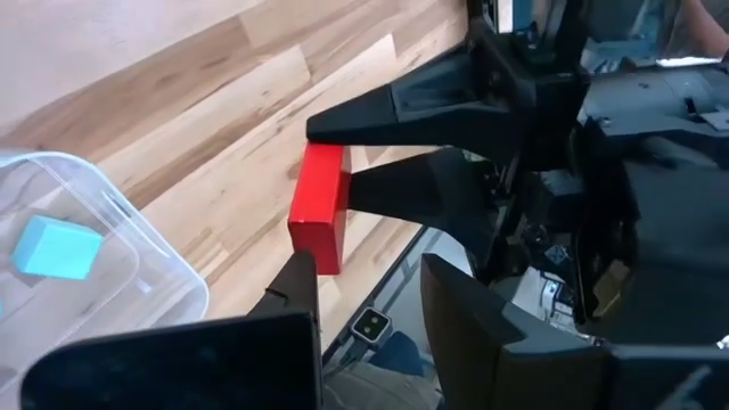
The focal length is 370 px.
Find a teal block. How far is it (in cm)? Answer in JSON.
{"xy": [59, 244], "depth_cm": 21.5}
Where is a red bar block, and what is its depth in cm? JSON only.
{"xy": [317, 215], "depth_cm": 12.5}
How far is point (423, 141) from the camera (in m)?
0.145
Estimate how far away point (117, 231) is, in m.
0.266
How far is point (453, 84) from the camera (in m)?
0.156
